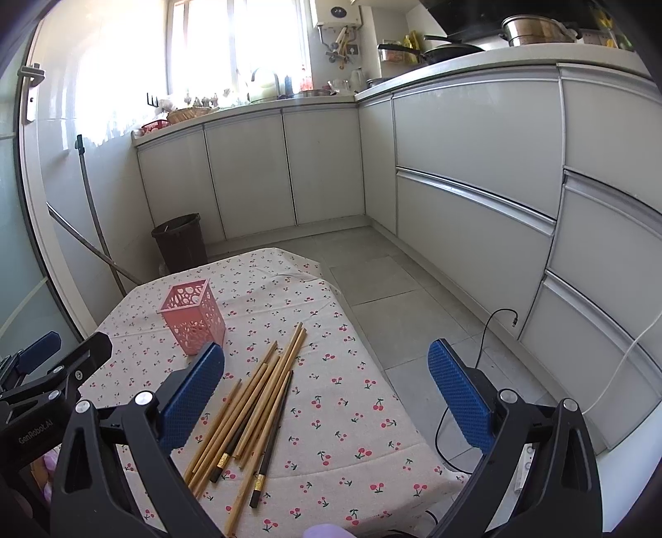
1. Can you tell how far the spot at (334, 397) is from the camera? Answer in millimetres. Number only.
294
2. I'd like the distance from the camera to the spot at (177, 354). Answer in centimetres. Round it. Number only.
38
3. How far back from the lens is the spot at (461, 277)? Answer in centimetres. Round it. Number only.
73
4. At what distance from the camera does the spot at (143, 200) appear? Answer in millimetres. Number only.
1057
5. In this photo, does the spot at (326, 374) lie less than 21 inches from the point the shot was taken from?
Yep.
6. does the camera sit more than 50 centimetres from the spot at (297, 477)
Nope.
